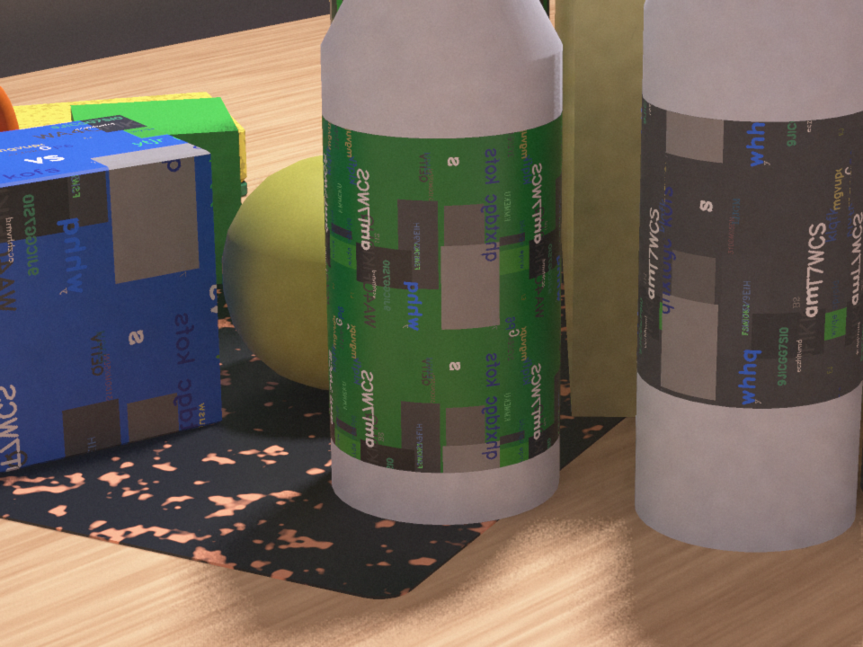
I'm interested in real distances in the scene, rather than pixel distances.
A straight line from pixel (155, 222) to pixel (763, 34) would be 0.196 metres long.
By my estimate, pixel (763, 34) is 0.547 metres from the camera.
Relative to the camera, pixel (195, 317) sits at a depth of 0.667 metres.
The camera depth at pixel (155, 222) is 0.652 metres.
